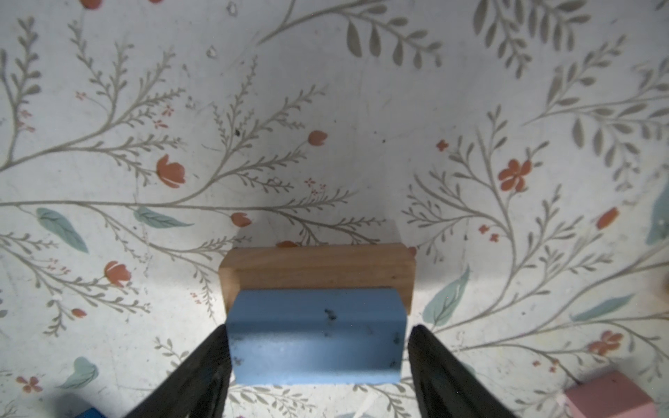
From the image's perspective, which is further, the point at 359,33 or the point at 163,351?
the point at 163,351

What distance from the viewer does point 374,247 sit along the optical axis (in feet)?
0.322

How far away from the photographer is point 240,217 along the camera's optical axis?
3.83 inches

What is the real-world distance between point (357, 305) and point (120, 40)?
0.384 feet

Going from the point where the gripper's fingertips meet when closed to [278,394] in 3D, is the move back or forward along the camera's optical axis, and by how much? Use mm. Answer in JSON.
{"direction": "forward", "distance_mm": 33}

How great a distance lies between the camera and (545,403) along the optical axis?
13.2 cm

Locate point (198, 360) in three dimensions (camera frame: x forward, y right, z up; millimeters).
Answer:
(72, -38, -45)

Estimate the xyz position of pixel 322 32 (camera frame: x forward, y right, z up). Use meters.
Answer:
(0.079, 0.000, 0.054)

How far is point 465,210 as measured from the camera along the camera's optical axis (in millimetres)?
98

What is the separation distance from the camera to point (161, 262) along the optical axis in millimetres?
103

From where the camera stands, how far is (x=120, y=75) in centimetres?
8.1

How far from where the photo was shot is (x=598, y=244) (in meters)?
0.103

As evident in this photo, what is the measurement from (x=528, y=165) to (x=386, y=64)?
6.8 centimetres

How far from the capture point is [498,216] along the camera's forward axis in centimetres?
9.9

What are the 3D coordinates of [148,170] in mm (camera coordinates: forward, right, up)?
(91, -68, 12)

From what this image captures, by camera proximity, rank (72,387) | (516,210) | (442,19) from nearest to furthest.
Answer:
(442,19) < (516,210) < (72,387)

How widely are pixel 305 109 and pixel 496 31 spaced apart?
0.069m

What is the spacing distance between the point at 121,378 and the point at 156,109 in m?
0.132

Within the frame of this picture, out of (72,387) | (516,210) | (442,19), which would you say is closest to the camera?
(442,19)

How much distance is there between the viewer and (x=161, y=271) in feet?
0.342

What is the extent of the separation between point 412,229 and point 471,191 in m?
0.027

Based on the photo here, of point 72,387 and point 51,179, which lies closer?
point 51,179

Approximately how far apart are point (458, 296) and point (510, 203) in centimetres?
4.5

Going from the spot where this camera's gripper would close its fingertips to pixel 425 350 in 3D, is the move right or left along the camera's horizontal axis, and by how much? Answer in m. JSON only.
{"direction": "right", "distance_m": 0.036}

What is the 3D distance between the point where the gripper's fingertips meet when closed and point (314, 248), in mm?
33

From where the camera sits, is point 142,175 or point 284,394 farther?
point 284,394

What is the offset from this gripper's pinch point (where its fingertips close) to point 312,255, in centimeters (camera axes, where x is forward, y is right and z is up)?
(0.1, -0.3, 3.1)
